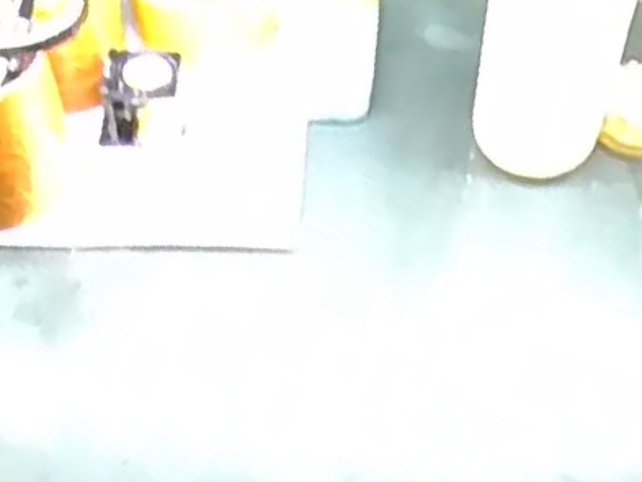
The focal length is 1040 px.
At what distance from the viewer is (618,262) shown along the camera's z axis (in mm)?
596

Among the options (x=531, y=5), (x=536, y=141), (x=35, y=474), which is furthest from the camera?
(x=536, y=141)

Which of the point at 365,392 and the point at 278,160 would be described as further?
the point at 278,160

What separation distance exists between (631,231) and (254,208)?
8.66 inches

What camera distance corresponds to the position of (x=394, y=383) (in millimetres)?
543

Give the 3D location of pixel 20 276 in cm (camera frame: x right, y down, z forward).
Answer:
(-17.0, 2.0, 58.7)

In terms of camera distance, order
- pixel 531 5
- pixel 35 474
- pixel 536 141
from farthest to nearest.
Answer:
pixel 536 141
pixel 531 5
pixel 35 474

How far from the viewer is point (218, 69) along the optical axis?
2.209 feet

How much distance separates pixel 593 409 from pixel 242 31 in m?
0.326

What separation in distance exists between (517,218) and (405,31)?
0.156 metres

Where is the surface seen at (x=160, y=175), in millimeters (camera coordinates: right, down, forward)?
(-98, -40, 634)

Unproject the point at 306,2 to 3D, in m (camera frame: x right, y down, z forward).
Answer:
(-0.010, -0.159, 0.697)

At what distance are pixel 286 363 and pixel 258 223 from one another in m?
0.107

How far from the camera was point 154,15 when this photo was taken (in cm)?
68.0

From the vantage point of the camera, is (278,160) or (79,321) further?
(278,160)

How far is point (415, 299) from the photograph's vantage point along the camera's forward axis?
58.4cm

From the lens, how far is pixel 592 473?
511 mm

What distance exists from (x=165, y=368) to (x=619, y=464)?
232 mm

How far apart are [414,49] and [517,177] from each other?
11.7 centimetres

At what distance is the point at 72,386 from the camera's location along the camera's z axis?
1.753ft

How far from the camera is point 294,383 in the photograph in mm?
535

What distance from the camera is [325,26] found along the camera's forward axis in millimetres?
688

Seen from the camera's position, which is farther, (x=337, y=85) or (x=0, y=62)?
(x=337, y=85)
